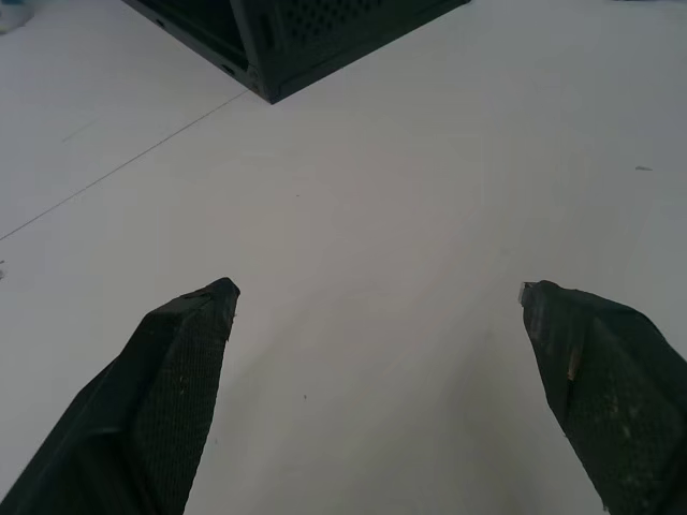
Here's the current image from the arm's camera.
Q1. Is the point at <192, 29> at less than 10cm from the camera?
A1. No

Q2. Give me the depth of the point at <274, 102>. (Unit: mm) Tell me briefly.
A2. The z-distance from the camera to the point at <274, 102> is 269mm.

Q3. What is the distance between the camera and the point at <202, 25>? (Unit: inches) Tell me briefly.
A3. From the lens, the point at <202, 25> is about 12.1in away.

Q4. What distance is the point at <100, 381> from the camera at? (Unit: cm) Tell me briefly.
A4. The estimated depth of the point at <100, 381> from the camera is 6.3cm.

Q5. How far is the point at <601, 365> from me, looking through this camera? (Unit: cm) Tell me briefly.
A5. The estimated depth of the point at <601, 365> from the camera is 7.0cm.

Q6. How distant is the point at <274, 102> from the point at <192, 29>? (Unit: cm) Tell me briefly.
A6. The distance separating the point at <192, 29> and the point at <274, 102> is roughly 10.4cm.

